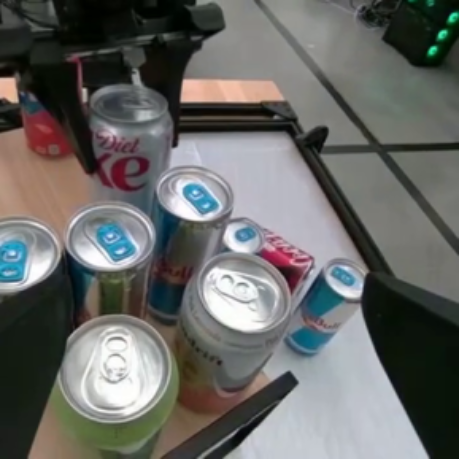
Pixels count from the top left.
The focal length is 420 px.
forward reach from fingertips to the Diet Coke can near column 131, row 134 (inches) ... 7.2
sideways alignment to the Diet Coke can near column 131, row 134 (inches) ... left by 1.7
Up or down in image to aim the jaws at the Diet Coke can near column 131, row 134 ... up
